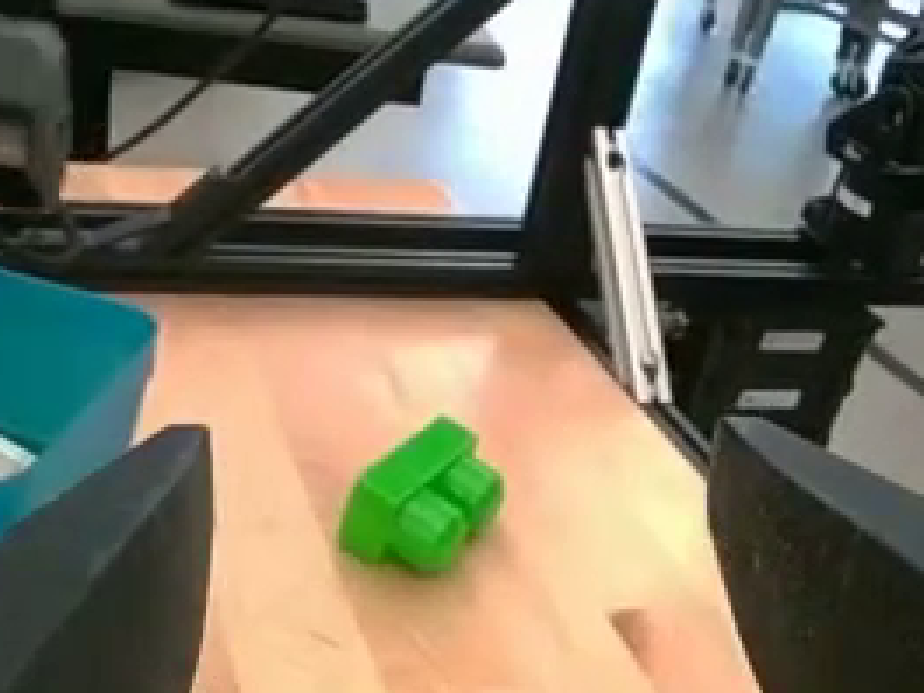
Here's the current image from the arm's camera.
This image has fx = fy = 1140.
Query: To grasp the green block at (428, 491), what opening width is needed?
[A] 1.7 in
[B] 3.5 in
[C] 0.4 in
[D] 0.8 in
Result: [A] 1.7 in
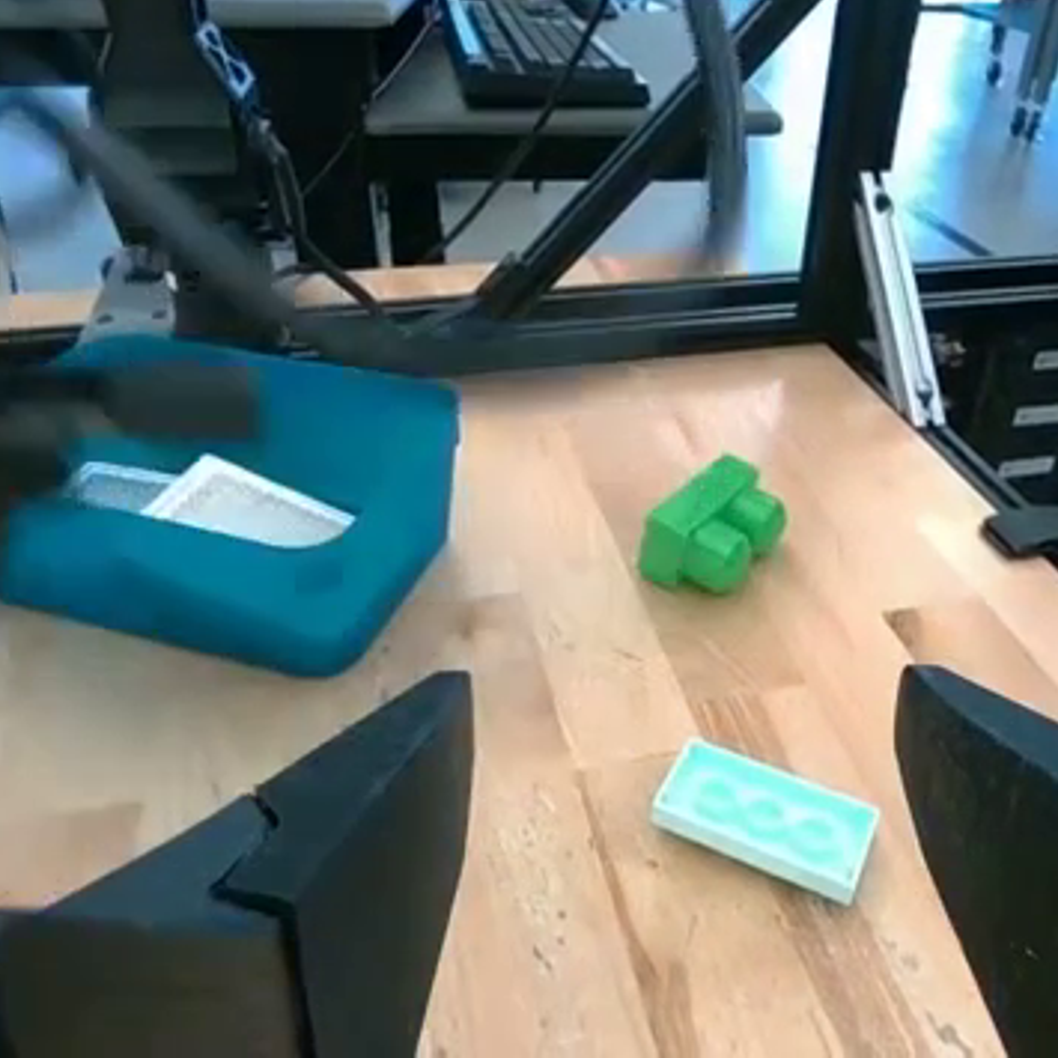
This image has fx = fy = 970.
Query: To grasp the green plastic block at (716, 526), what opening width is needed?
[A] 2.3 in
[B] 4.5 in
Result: [A] 2.3 in
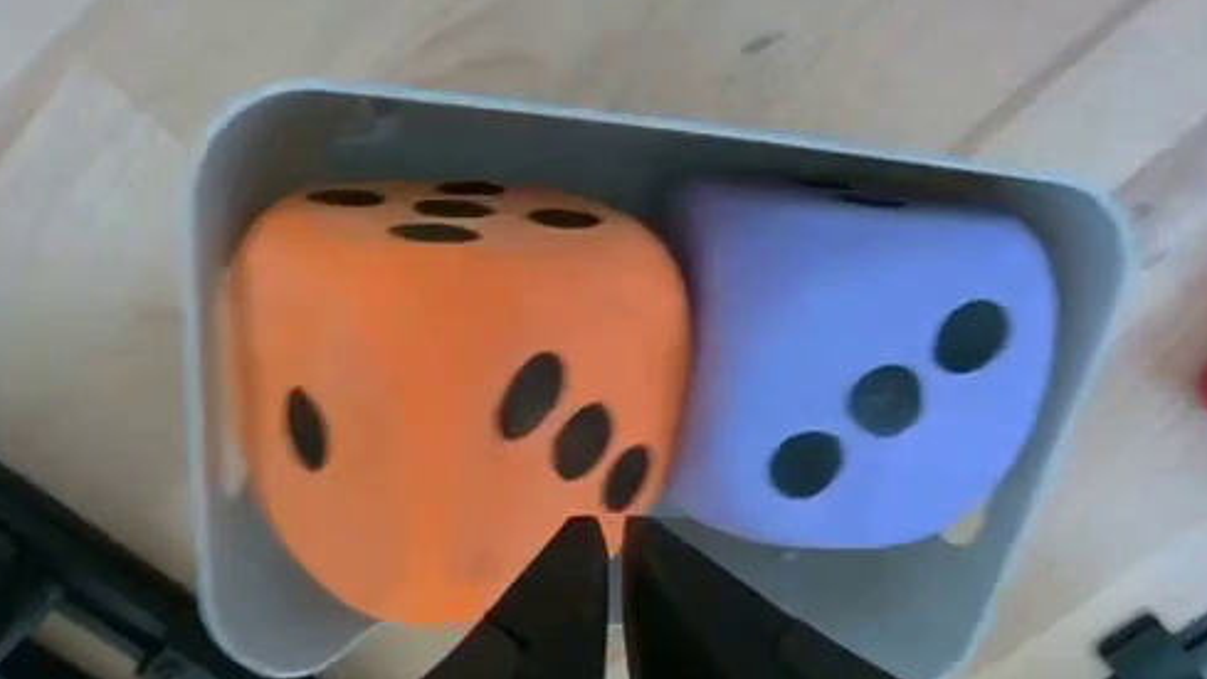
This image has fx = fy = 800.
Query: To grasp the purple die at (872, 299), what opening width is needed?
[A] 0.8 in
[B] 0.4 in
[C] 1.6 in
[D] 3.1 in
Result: [D] 3.1 in
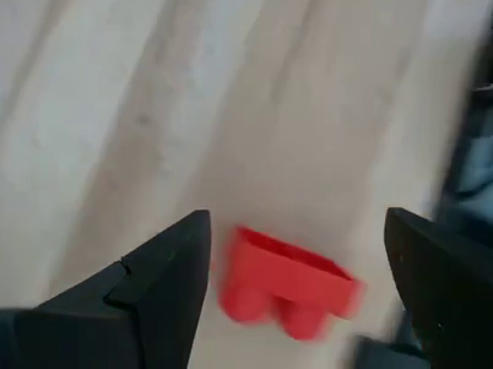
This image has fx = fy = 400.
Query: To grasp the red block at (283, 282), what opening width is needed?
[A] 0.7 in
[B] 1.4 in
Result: [B] 1.4 in
